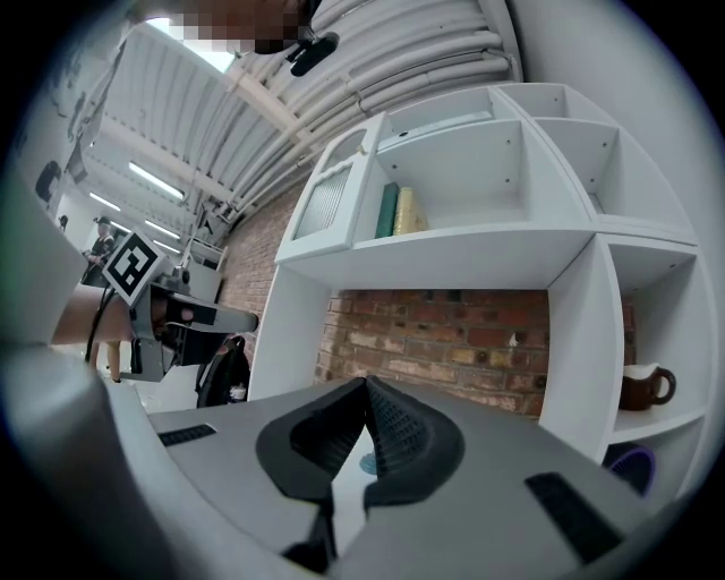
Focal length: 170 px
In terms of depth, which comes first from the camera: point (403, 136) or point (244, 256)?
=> Point (403, 136).
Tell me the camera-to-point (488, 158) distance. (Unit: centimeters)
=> Around 33.9cm.
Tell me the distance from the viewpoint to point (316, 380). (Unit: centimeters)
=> Around 70.2cm.
